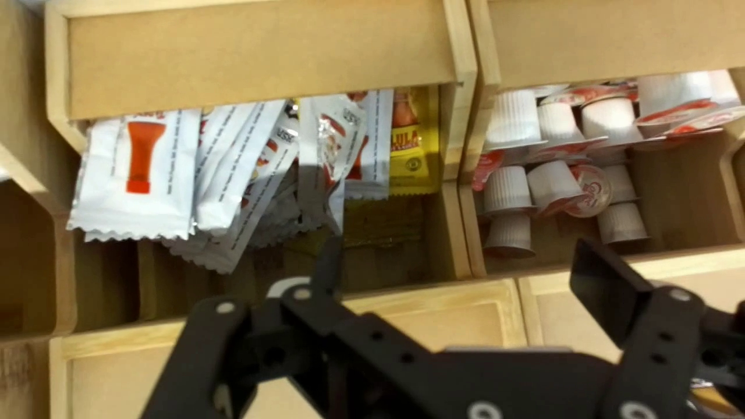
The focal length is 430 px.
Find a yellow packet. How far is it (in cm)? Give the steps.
Location: (415, 132)
Edge pixels: (391, 140), (439, 140)
Span in pixels = 439 - 391 = 48 px
Actual span ≈ 2.5 cm
Distance from the camera = focal length · actual span / span in pixels = 430 · 2.5 / 48 = 22.4 cm
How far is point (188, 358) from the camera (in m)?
0.091
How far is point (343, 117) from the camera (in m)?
0.192
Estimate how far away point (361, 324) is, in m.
0.095
